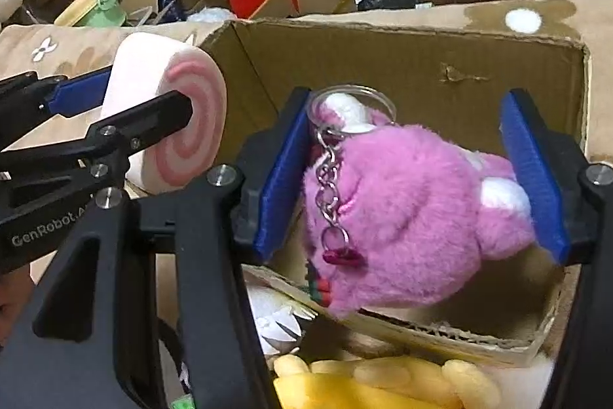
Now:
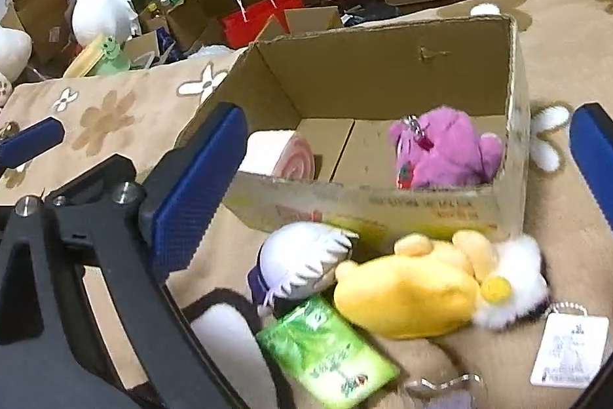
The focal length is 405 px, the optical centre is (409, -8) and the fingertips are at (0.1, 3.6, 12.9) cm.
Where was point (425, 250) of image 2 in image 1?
[402, 381]
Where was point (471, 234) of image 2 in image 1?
[470, 368]
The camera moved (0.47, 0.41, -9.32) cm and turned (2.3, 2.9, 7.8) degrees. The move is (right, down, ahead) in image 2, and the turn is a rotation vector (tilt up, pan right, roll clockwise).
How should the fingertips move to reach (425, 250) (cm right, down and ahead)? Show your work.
Match in image 1: (402, 381)
Lens distortion: too large to triangulate
Depth by eye ≈ 18.2 cm
Right of the camera ≈ 0.9 cm
Down from the camera ≈ 13.6 cm
Offset = (right, down, depth) - fingertips = (0.9, 13.6, 18.2) - (0.1, 3.6, 12.9) = (0.8, 10.0, 5.3) cm
Would closing now pinch that exact spot? no
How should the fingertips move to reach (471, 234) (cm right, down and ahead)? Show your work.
Match in image 1: (470, 368)
Lens distortion: too large to triangulate
Depth by eye ≈ 18.6 cm
Right of the camera ≈ 3.3 cm
Down from the camera ≈ 12.9 cm
Offset = (right, down, depth) - fingertips = (3.3, 12.9, 18.6) - (0.1, 3.6, 12.9) = (3.2, 9.3, 5.7) cm
Would closing now pinch that exact spot? no
